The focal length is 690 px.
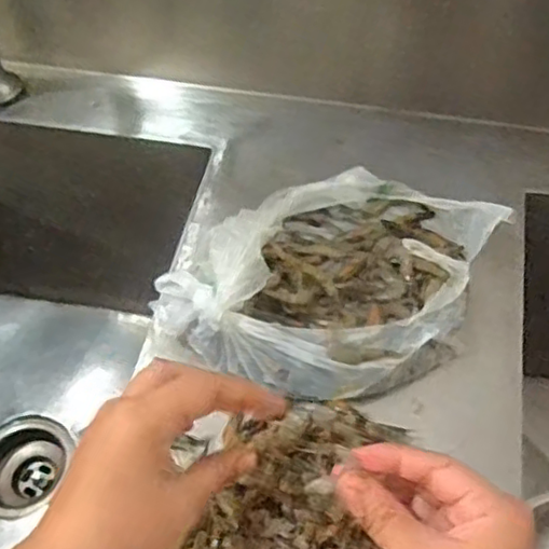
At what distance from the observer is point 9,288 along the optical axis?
88.6 centimetres

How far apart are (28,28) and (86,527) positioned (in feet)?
1.632

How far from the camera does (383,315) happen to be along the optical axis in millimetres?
457

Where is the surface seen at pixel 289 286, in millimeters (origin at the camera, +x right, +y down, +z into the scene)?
(12, 9, 480)

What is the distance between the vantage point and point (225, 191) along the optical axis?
1.818 ft

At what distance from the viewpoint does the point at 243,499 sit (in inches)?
15.08

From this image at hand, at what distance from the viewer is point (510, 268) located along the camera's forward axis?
0.496 meters

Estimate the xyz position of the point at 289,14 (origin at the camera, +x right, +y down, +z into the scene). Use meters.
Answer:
(0.017, -0.236, 0.643)

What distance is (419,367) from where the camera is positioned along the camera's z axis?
447 mm

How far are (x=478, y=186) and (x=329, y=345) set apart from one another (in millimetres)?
206

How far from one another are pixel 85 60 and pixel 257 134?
0.185 meters

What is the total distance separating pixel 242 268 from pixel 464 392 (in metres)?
0.168

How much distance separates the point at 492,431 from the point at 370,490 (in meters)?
0.166

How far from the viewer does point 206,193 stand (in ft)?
1.830

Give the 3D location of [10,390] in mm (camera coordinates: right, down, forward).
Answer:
(-297, 135, 806)

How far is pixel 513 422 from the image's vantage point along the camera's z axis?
430 mm

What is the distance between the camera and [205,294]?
44.3 cm
